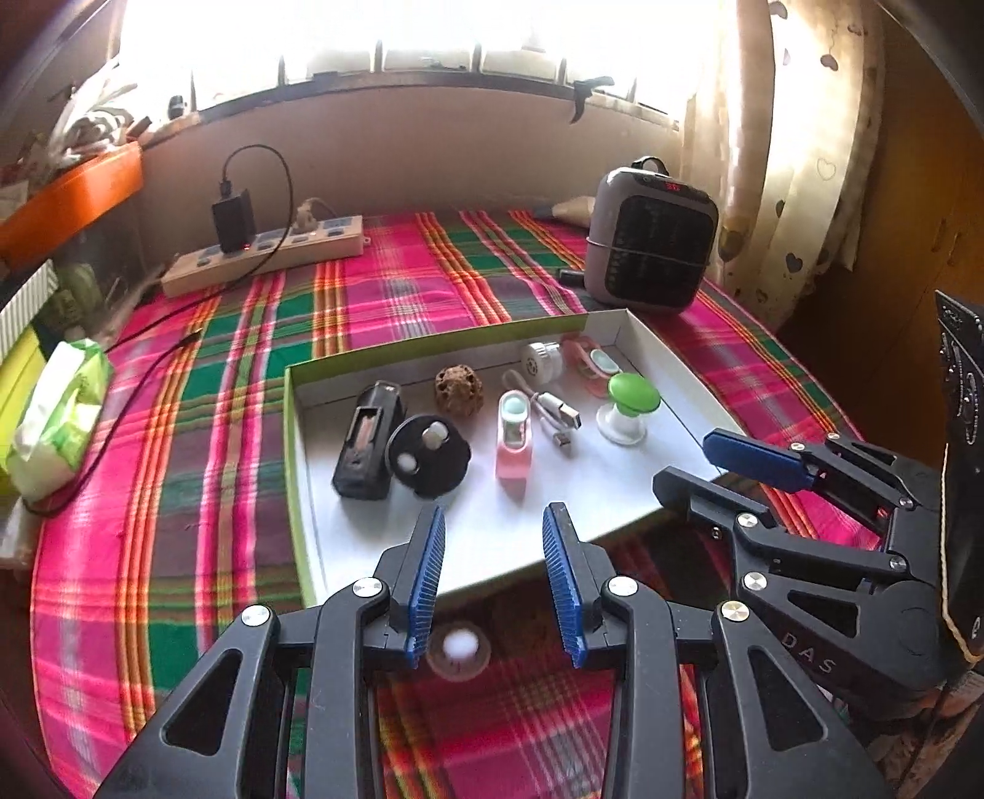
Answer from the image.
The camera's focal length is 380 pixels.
If the image is cropped to the columns between its right edge and the green-topped knob's center, is the black charger block located at (366, 443)'s center inside the crop?
Answer:
no
Which would survive longer if the image were gradually cropped from the left: the pink clip or the black charger block located at (366, 443)?
Answer:
the pink clip
